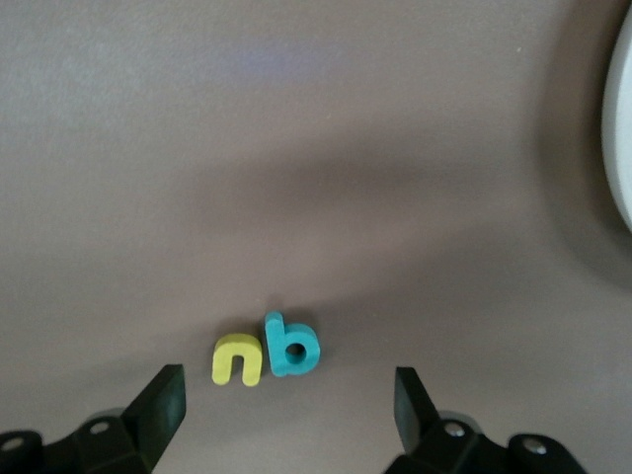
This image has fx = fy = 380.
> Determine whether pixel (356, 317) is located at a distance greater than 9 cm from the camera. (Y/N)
Y
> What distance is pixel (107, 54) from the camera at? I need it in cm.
15 cm
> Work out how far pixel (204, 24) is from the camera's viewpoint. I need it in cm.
15 cm
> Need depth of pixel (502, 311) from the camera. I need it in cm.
20 cm
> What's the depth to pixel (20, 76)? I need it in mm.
145 mm
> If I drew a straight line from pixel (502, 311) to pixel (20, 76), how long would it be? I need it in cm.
24 cm
